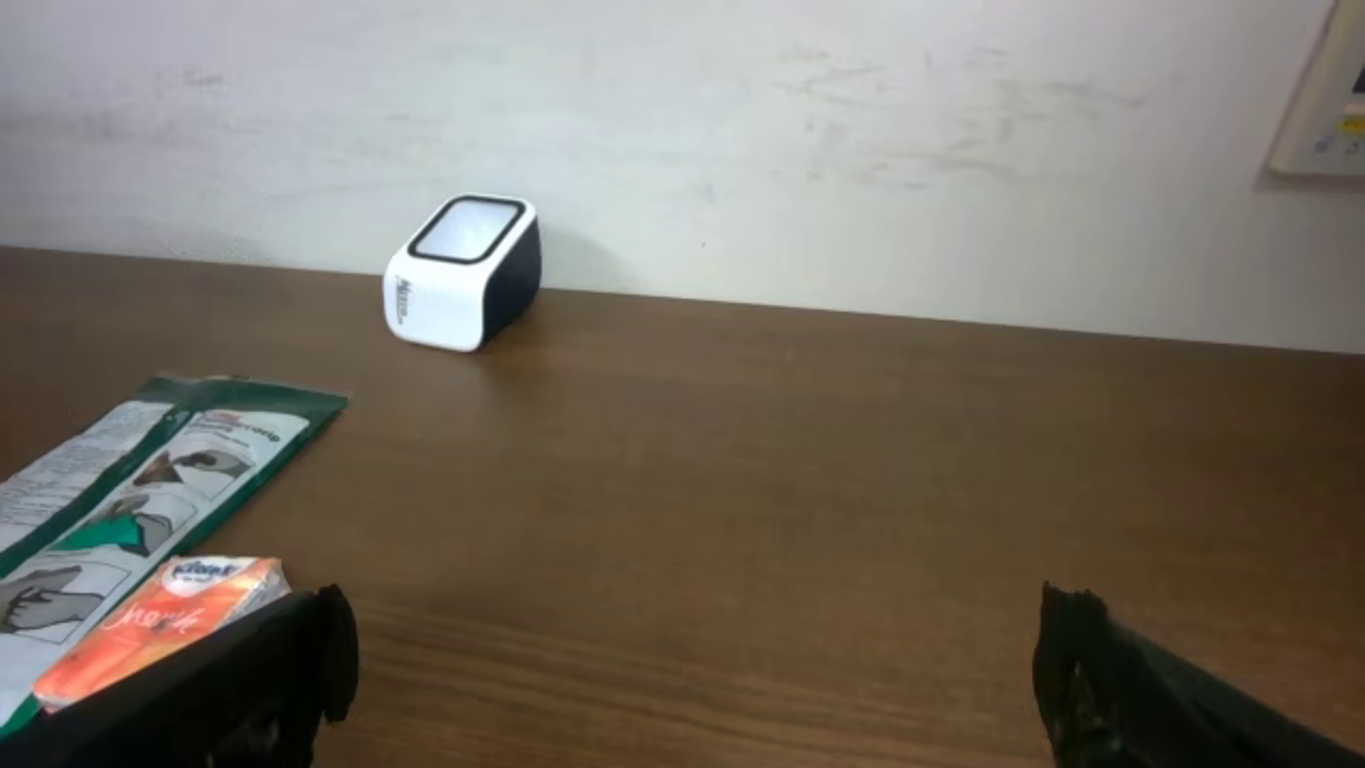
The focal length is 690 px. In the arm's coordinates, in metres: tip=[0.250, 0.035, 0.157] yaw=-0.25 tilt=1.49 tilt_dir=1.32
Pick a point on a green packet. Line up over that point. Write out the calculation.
Green packet: at (229, 427)
Going straight down, the gripper lands: below the image
Offset right in the image ≈ -0.269 m
Offset up in the image ≈ 0.277 m
Image right, in the arm's axes = (cos(yaw), sin(yaw)) = (cos(-0.25), sin(-0.25)) = (0.969, -0.247)
Image up, in the arm's axes = (-sin(yaw), cos(yaw)) = (0.247, 0.969)
Move = offset right × image right + offset up × image up = -0.269 × (0.969, -0.247) + 0.277 × (0.247, 0.969) = (-0.192, 0.335) m
New position = tip + move = (0.250, 0.035) + (-0.192, 0.335) = (0.058, 0.370) m
Length of the move = √((-0.192)² + 0.335²) = 0.386 m
Already lined up (within 0.02 m)? 0.386 ≥ 0.02, so no
